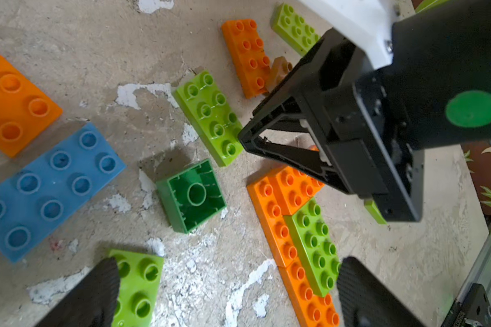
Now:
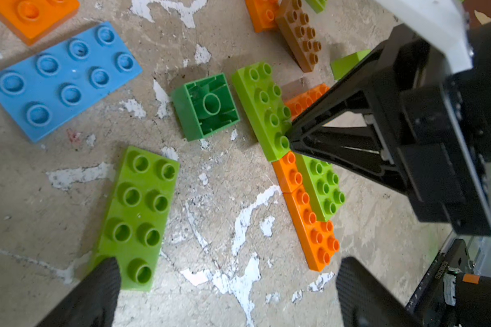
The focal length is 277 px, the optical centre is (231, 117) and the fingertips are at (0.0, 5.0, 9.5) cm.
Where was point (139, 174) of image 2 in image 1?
[121, 280]
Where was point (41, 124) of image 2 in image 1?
[19, 247]
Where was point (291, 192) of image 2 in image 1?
[286, 267]
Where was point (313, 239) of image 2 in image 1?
[310, 315]
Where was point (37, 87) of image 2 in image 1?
[16, 208]
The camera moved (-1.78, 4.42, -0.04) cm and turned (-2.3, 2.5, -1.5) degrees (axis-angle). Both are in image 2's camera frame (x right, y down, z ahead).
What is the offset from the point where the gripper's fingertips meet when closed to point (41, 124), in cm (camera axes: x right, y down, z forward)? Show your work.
Same point in image 1: (19, 247)
Lens distortion: small
Corrected for the turn = (19, 247) rotated by (2.3, -2.5, 1.5) degrees = (0, 232)
Shift in y = 232 - 124 = 108 px
Pixels from centre = 232 - 117 = 115 px
Depth = (focal length * move down - pixels from centre * move ahead) / shift = (277 * 4.42 - 115 * (-0.04)) / 108 = (1224.34 - (-4.6)) / 108 = 1228.94 / 108 = 11.4 cm
Right of the camera = (x - centre x) * depth / focal length = (41 - 231) * 11.4 / 277 = -7.8 cm
Down from the camera = (y - centre y) * depth / focal length = (124 - 117) * 11.4 / 277 = 0.3 cm
Offset = (right, down, depth) - fingertips = (-7.8, 0.3, 11.4) - (0.0, 5.0, 9.5) = (-7.8, -4.7, 1.9) cm
Between the fingers? no
